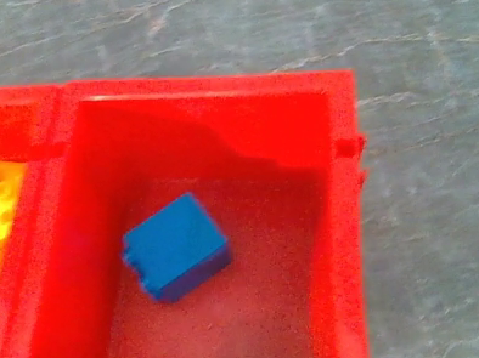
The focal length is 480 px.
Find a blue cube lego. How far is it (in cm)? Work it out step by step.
Location: (176, 249)
Endpoints: (138, 275), (215, 223)
Span in the image = sqrt((215 - 138)^2 + (275 - 223)^2) = 93 px
Actual span: about 4.2 cm
Depth = focal length * actual span / span in the image = 480 * 4.2 / 93 = 21.7 cm
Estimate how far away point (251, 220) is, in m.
0.24
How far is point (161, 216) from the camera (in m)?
0.22
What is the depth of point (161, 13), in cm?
31.7
